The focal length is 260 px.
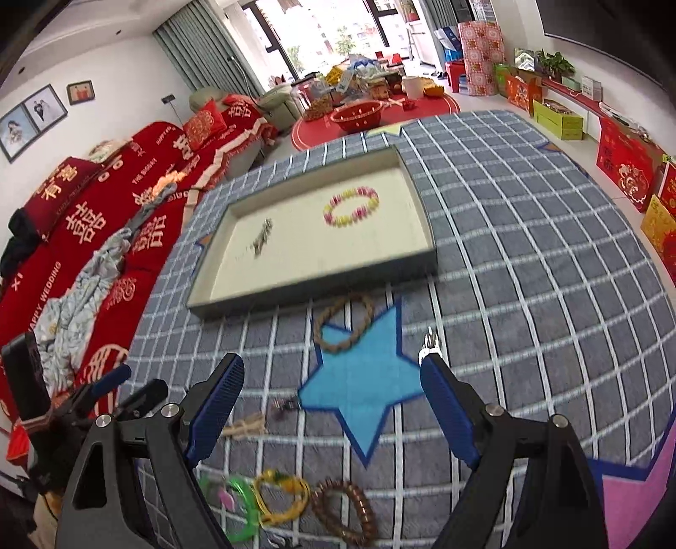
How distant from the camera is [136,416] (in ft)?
0.425

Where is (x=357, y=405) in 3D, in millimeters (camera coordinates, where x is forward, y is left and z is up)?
(186, -20, -90)

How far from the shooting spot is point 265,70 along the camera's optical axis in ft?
9.228

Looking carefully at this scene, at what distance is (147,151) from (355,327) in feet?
7.137

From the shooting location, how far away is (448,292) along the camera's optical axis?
20.9 cm

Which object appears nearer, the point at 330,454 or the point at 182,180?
the point at 330,454

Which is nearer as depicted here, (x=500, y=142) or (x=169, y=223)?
(x=500, y=142)

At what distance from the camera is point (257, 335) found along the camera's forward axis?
26.3 cm

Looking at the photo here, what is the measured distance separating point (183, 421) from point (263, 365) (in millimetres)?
177

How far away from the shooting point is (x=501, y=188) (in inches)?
9.74

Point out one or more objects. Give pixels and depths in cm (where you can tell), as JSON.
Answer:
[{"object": "yellow bangle", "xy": [280, 493]}, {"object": "brown bead bracelet", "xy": [350, 514]}, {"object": "pink-and-yellow bead bracelet", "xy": [350, 206]}, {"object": "silver clip", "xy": [261, 238], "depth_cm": 34.7}, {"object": "woven rope bracelet", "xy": [344, 323]}, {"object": "red round table", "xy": [424, 108], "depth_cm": 71.5}]

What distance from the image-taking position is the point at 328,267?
10.82 inches

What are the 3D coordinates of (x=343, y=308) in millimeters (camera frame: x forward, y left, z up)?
(241, -12, -18)

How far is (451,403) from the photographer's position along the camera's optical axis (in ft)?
0.251

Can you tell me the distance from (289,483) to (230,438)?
3.13 inches

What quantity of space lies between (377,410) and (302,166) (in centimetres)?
43.4

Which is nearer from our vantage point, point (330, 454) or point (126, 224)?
point (330, 454)

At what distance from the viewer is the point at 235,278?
32.8 centimetres
